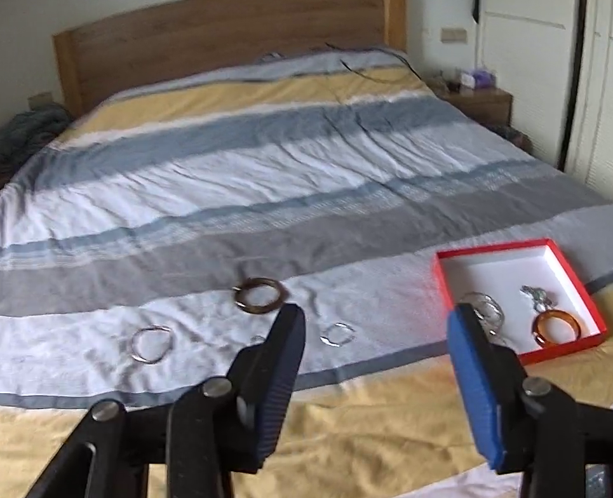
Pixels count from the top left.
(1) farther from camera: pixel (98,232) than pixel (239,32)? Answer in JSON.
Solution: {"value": false}
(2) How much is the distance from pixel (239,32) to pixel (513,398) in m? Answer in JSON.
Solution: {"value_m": 1.95}
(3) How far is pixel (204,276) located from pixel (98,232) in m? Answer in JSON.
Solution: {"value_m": 0.35}
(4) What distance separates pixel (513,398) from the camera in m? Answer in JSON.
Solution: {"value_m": 0.07}
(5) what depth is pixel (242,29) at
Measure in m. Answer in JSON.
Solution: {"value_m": 1.65}
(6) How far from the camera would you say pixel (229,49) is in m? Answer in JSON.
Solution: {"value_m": 1.70}
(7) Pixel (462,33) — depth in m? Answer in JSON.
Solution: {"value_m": 1.85}
